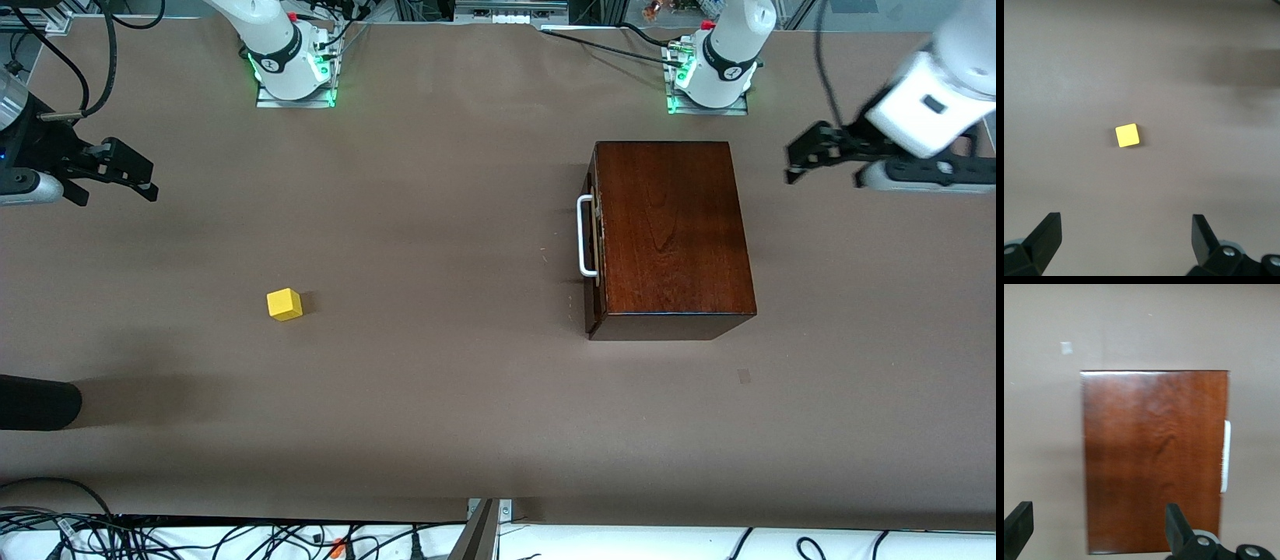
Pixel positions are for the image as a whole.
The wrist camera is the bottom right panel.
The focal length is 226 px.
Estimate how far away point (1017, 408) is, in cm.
58.5
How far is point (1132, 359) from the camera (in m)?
0.583
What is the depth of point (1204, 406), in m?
0.394
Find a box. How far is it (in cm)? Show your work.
Position in the image: (1155, 462)
Opposite edges: (1085, 462), (1221, 462)
Apparent span = 1221 - 1085 = 136 px
Physical span ≈ 24.7 cm
Distance from the camera = focal length × physical span / apparent span = 226 × 24.7 / 136 = 41.0 cm
